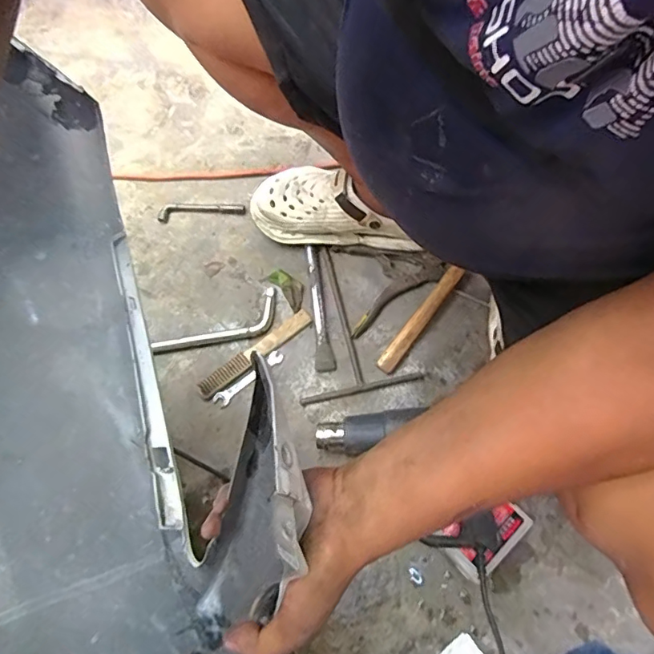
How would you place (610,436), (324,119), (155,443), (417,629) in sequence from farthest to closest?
(417,629) > (324,119) > (155,443) > (610,436)

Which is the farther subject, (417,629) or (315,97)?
(417,629)

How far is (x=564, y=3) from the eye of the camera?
0.606ft

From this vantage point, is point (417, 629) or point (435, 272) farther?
point (435, 272)

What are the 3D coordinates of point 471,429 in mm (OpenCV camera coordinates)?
(93, 66, 317)

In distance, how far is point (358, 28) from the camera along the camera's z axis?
0.338m

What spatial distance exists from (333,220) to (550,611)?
0.590 m

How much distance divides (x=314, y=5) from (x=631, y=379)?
395mm

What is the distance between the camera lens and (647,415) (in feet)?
0.871

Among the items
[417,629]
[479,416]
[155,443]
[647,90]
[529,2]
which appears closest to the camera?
[647,90]

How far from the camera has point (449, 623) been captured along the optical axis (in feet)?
2.026

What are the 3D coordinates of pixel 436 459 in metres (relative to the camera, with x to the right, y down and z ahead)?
(0.071, 0.086, 0.322)

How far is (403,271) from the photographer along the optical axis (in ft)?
2.555

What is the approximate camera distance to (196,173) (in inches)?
34.04

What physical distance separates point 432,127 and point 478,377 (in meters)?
0.167

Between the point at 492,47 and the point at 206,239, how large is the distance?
0.653 metres

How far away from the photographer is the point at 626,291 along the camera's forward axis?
1.006 feet

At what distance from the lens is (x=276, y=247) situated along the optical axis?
0.800 metres

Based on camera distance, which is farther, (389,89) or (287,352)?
(287,352)

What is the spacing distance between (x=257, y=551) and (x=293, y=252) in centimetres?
49.5

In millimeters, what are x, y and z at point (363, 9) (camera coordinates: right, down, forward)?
(24, -211, 329)

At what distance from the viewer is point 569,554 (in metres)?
0.642

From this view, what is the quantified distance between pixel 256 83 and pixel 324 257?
0.314 m
